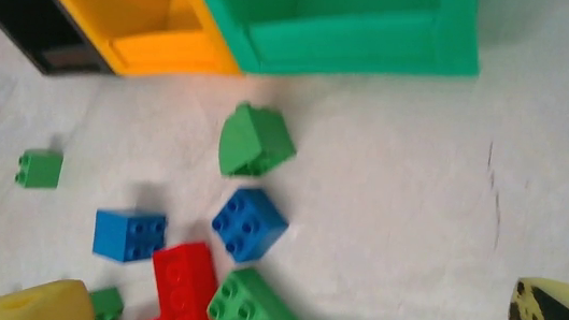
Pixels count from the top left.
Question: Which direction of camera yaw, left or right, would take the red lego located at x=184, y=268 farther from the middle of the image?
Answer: right

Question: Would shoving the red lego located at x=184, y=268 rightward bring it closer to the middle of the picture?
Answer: yes

